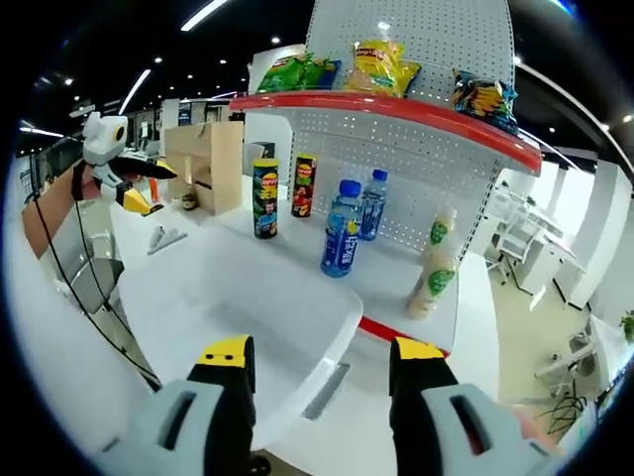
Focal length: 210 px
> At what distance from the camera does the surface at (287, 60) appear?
16.0 inches
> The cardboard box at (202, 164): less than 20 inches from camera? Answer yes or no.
no
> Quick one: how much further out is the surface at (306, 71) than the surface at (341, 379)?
7.8 inches
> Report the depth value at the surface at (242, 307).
17.6 inches
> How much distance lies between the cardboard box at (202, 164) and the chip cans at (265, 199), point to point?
27.1 inches
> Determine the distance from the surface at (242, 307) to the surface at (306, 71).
25.8 inches
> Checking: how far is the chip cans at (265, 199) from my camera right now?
19.4 inches
